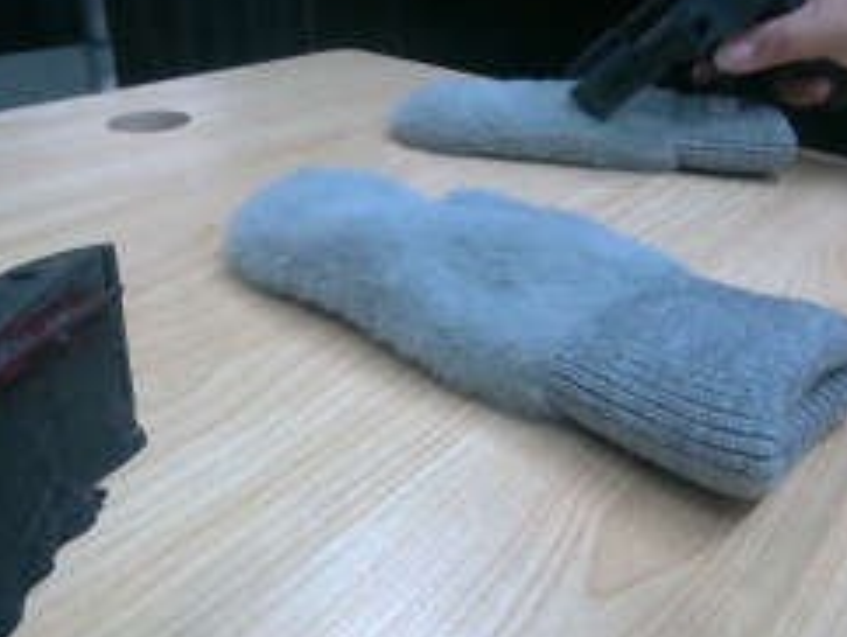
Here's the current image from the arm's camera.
Measured along its longest side, the grey wool near x=544, y=313 is about 21.0 centimetres.
